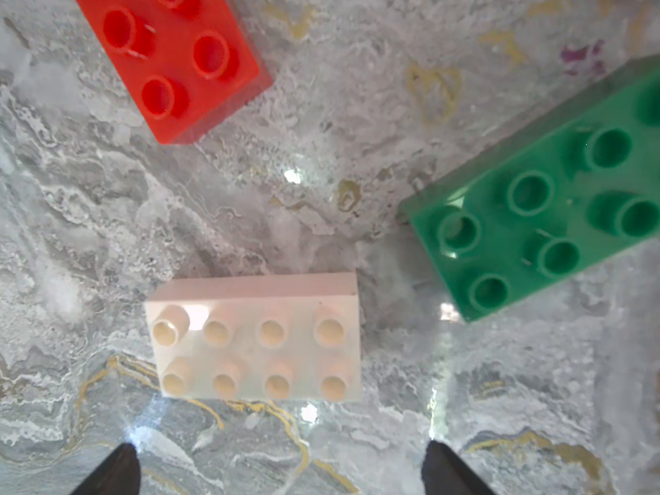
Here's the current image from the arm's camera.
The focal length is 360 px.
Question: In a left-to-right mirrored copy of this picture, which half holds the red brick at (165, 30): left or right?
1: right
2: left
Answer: 1

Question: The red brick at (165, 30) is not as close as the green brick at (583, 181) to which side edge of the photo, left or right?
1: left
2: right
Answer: 2

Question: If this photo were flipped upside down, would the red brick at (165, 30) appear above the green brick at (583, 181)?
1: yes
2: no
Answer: 2

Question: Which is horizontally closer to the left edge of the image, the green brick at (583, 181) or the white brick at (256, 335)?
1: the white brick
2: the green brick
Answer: 1

